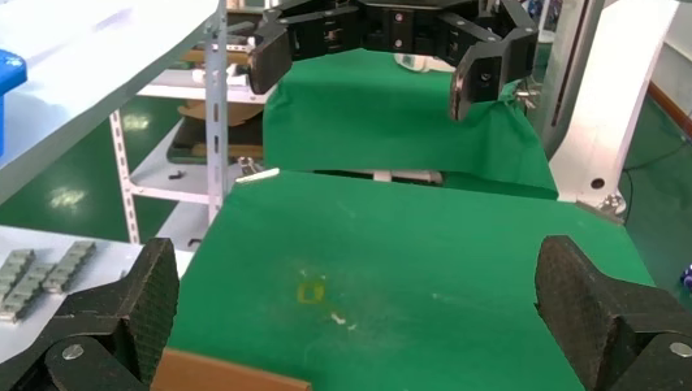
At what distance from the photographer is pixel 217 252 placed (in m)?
0.736

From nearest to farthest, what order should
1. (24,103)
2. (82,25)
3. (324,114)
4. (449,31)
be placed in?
(449,31), (24,103), (82,25), (324,114)

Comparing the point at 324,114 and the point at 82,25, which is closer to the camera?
the point at 82,25

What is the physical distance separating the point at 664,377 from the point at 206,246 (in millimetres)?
691

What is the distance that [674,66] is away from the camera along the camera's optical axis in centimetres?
354.3

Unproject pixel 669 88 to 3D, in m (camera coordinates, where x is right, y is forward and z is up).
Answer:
(1.958, 3.552, 0.646)

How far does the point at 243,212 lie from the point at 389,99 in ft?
2.105

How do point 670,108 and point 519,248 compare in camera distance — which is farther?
point 670,108

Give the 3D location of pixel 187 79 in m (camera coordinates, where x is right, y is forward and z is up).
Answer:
(-0.462, 1.640, 0.337)

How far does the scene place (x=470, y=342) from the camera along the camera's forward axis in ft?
2.102

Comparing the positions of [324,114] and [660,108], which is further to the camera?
[660,108]

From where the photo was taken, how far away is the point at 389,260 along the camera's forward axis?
756mm

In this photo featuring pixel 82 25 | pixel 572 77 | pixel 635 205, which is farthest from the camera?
pixel 635 205

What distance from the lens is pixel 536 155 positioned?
1385mm

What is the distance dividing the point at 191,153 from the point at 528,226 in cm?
135.7

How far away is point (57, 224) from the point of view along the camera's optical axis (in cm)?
209.1

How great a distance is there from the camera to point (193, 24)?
64.5cm

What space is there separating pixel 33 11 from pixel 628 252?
818 millimetres

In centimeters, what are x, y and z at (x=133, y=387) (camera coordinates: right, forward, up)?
(-3.7, 9.4, -3.3)

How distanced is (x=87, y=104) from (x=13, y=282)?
19.80 inches

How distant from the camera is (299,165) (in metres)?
1.434

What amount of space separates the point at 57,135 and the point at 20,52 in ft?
0.528

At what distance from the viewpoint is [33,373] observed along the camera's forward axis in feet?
0.330
